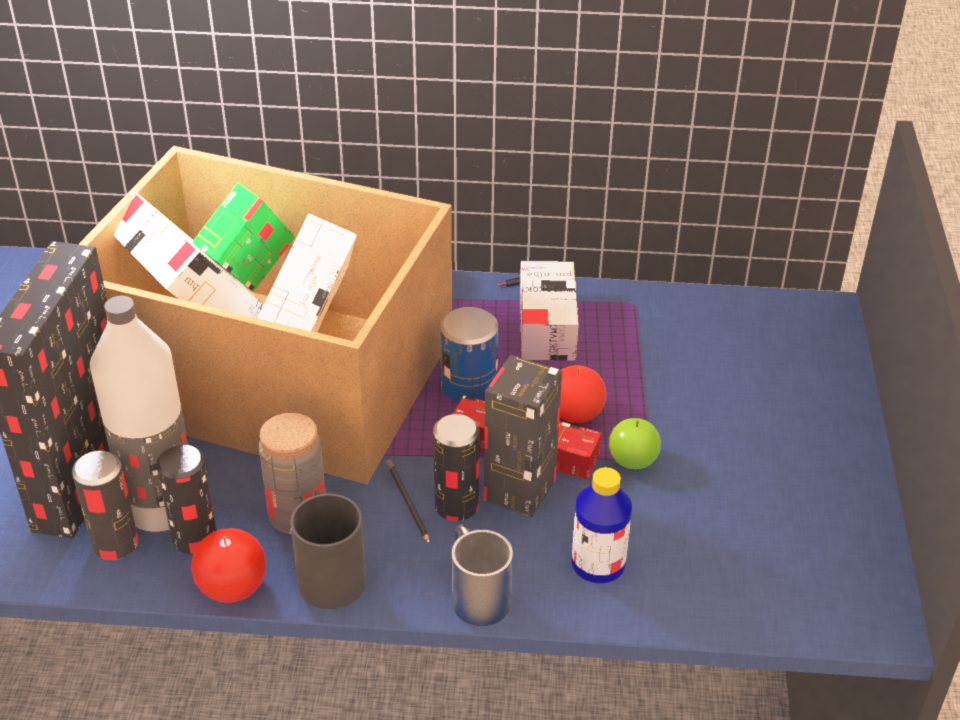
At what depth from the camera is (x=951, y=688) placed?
93.85 inches

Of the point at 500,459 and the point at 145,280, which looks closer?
the point at 500,459

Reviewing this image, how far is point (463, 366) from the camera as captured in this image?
1765 millimetres

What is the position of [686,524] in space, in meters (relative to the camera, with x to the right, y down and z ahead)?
(0.247, 0.197, 1.660)

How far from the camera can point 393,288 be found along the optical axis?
164.1cm

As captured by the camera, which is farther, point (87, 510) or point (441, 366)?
point (441, 366)

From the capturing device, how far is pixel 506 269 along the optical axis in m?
2.25

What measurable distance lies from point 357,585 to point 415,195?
0.80 metres

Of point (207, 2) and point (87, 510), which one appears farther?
point (207, 2)

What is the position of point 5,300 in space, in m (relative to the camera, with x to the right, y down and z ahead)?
(-0.675, -0.085, 1.971)

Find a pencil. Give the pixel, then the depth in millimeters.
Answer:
[407, 500], 1676 millimeters

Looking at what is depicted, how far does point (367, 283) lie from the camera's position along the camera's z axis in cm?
189.4

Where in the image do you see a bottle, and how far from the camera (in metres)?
(601, 529), 1.530 metres

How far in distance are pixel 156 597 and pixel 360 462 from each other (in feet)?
0.94

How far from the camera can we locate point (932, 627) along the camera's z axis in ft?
4.99

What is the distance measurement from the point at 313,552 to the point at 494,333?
1.328 feet

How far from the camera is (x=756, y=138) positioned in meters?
2.05

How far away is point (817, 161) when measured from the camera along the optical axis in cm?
206.8

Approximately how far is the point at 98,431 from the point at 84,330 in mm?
143
